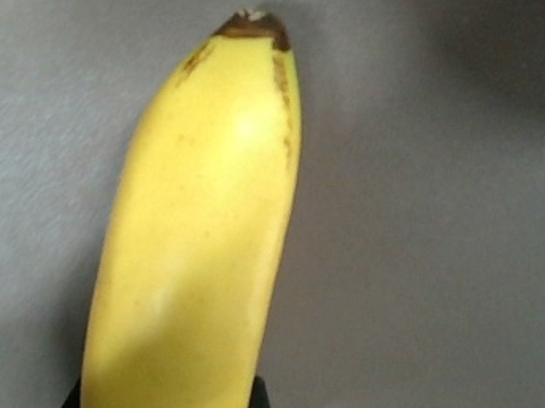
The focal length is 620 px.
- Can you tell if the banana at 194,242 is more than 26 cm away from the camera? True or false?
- false
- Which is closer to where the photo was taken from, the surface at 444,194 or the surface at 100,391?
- the surface at 100,391
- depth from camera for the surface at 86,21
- around 13.8 cm
